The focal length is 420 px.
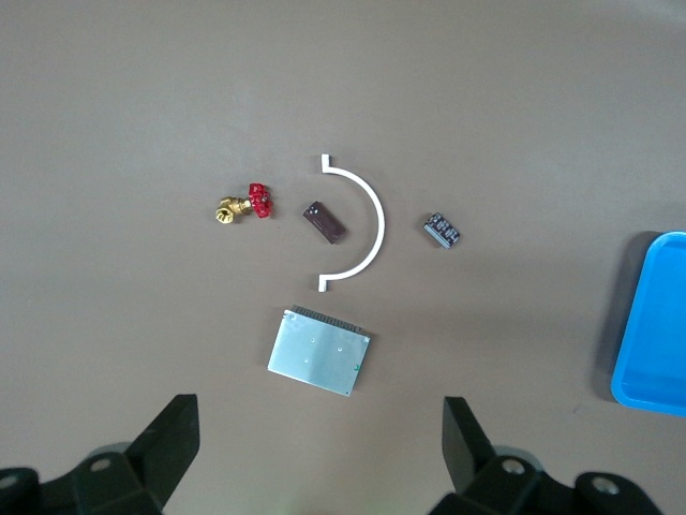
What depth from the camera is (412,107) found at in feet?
1.93

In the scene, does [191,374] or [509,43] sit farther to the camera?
[191,374]

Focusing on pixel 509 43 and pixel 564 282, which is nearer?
pixel 509 43

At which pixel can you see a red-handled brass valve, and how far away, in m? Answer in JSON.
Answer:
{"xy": [244, 204], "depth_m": 0.593}

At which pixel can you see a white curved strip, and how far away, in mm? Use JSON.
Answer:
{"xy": [381, 221], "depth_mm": 595}

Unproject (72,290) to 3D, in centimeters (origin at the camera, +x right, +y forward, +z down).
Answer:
(-43.5, 65.3, 4.5)

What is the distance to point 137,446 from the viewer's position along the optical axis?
0.12m

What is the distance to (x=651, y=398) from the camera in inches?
24.16

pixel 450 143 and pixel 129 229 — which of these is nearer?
pixel 450 143

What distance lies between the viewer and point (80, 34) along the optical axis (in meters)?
0.59

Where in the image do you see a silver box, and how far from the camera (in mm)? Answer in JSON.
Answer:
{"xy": [319, 353], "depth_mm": 611}

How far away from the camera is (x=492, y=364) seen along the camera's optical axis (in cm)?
63.9

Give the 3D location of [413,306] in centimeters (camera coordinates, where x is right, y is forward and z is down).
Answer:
(10.1, 63.1, 6.7)

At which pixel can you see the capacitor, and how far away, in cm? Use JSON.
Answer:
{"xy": [324, 223], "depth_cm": 59.6}

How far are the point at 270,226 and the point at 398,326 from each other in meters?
0.25

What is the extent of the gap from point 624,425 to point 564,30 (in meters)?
0.59

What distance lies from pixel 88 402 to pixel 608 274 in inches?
33.26

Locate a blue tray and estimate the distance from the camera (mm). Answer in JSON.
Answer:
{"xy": [643, 322], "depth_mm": 612}

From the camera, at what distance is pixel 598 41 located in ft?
1.84

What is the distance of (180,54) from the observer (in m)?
0.59

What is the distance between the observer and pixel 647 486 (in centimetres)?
65.6

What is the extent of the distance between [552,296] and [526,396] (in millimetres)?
162
